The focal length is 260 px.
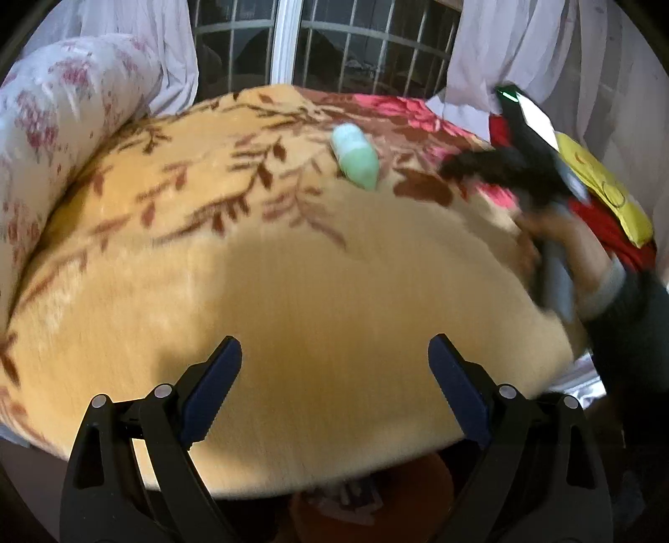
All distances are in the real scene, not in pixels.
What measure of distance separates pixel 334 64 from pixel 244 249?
71.5 cm

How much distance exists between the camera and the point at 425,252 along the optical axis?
0.205 metres

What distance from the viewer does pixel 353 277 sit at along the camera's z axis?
171 millimetres

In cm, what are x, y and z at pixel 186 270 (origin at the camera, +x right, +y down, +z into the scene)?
(-10.4, -0.1, 15.8)

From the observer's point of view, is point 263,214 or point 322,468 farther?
point 263,214

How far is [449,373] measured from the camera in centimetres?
9.0

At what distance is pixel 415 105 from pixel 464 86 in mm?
154

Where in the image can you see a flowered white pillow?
[54,138]

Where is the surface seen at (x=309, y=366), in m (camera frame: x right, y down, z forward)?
(-0.014, 0.050, 0.127)

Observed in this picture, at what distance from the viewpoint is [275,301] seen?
151 millimetres

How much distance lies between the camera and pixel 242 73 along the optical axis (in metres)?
0.538

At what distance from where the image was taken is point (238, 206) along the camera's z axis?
0.770 ft

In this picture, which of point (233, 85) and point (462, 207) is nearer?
point (462, 207)

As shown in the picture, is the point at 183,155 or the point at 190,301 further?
the point at 183,155

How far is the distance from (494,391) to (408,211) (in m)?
0.244

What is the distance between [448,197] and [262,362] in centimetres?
31.9

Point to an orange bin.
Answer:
(422, 480)

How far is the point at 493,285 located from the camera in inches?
7.27

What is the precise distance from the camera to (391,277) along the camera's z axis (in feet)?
0.574
